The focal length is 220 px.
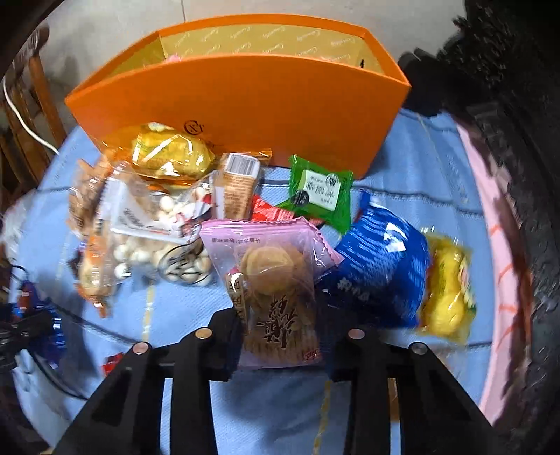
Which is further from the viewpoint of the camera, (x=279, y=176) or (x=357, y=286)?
(x=279, y=176)

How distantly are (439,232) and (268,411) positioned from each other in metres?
0.238

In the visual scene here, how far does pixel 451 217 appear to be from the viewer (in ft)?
0.646

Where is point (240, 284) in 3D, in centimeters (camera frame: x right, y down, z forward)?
(-1.9, 2.1, 9.8)

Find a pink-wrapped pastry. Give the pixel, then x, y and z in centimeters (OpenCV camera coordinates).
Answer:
(273,280), at (-0.4, 2.0, 10.1)

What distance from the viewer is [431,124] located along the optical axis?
0.865ft

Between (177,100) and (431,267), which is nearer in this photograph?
(177,100)

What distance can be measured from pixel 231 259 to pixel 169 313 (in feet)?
0.305

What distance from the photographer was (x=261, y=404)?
13.1cm

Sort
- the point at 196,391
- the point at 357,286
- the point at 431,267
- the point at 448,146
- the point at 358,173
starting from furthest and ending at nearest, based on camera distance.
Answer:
1. the point at 448,146
2. the point at 358,173
3. the point at 431,267
4. the point at 357,286
5. the point at 196,391

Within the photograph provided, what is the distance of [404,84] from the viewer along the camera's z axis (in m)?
0.096

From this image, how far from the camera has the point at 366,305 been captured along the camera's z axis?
0.124 meters

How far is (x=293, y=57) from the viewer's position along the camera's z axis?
0.096m

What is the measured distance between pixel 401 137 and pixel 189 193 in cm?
26.9

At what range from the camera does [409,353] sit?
6.2 cm

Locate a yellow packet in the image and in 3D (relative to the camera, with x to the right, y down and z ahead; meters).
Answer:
(448, 294), at (0.132, 0.045, 0.129)

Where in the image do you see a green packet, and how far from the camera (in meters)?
[320,191], 0.168 meters

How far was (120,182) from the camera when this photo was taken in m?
0.111

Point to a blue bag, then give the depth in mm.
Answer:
[382,266], 129 mm

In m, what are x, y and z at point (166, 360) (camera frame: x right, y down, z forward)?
(-0.044, 0.046, 0.064)

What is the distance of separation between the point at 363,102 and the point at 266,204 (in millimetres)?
107
